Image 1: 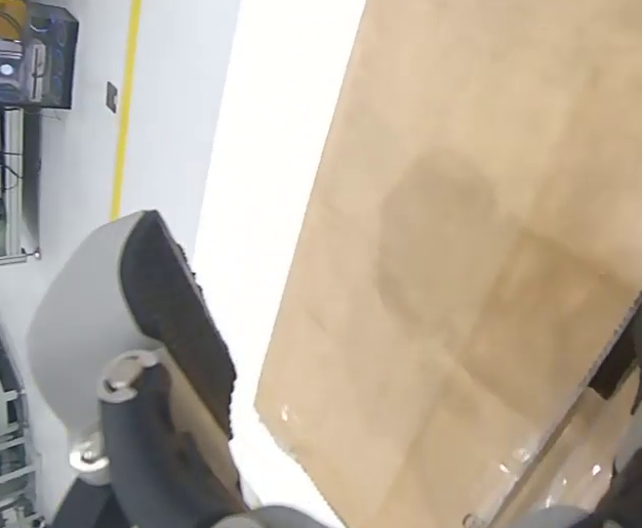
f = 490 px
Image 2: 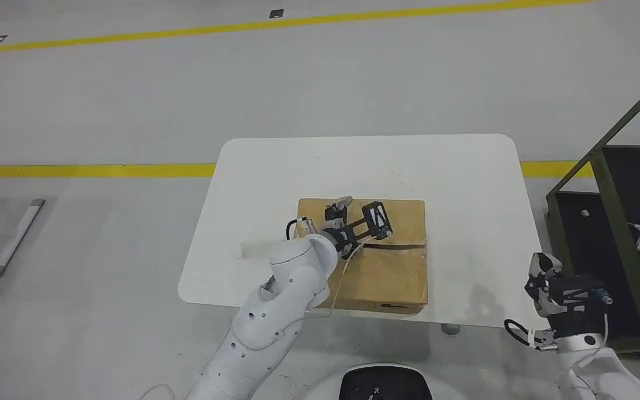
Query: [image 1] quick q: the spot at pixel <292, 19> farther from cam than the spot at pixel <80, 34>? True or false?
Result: False.
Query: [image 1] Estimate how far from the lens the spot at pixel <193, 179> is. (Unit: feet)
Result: 6.2 feet or so.
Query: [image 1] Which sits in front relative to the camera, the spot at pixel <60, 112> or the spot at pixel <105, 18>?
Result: the spot at pixel <105, 18>
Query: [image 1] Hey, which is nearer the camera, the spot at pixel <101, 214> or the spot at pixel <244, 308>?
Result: the spot at pixel <244, 308>
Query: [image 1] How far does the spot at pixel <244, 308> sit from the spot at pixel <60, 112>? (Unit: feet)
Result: Best guess: 8.9 feet.
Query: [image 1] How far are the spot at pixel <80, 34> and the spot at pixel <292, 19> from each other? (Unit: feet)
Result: Estimated: 8.1 feet.
